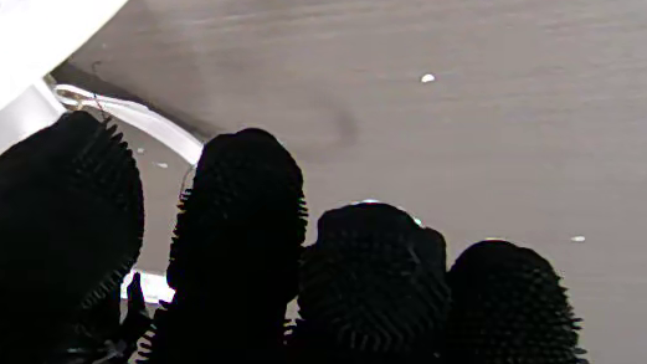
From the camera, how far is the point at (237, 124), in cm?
Somewhere near 28.1 centimeters.
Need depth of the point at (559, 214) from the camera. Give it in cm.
About 32.3 centimeters.
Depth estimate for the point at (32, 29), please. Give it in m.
The depth is 0.157 meters.
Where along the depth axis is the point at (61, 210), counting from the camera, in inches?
I'd estimate 3.1 inches.
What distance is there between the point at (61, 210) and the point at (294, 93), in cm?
~18.8 centimeters
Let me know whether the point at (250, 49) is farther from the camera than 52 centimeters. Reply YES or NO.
NO.
